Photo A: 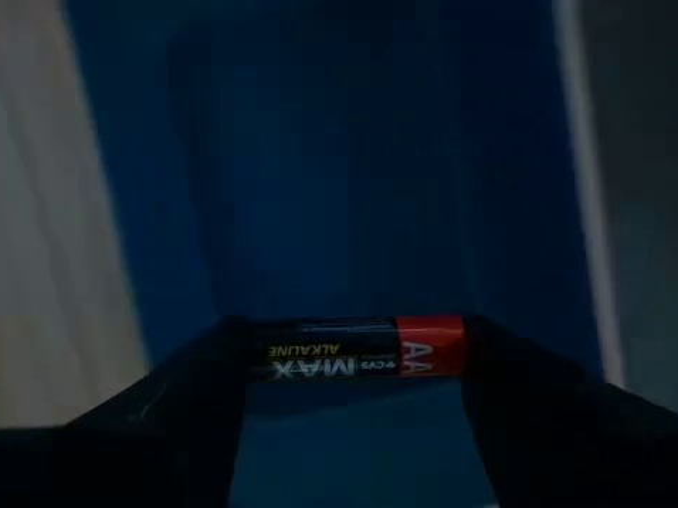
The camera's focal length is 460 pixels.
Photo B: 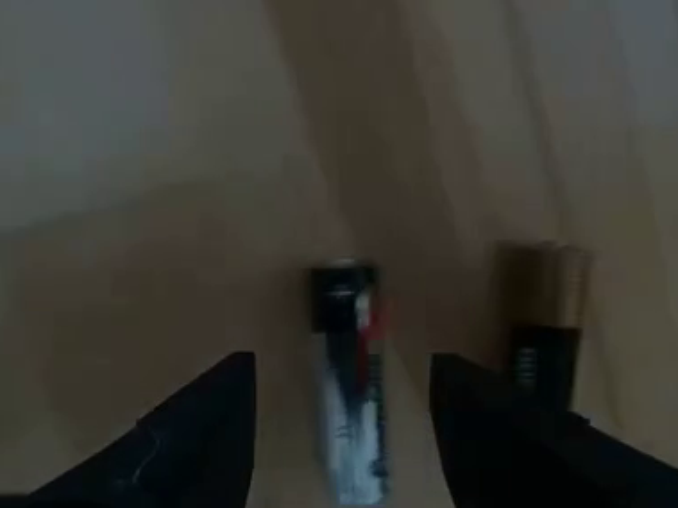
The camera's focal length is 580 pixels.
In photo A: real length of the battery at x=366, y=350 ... 4.4 centimeters
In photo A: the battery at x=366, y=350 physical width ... 1.2 centimeters
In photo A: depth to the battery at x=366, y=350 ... 9.5 centimeters
